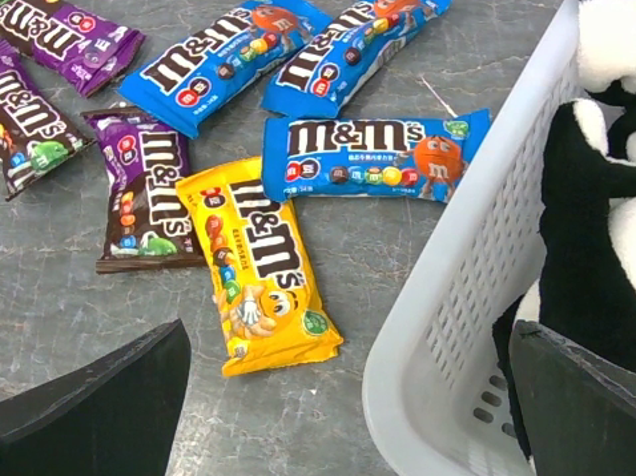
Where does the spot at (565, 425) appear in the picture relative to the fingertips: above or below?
Below.
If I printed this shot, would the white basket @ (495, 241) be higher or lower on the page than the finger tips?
Higher.
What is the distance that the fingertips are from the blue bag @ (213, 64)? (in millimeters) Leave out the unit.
266
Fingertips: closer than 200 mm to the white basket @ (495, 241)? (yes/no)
Yes.
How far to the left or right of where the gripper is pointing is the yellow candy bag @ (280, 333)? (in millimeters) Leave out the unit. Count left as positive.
36
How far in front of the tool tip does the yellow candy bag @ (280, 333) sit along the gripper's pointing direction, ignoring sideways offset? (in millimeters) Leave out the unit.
80
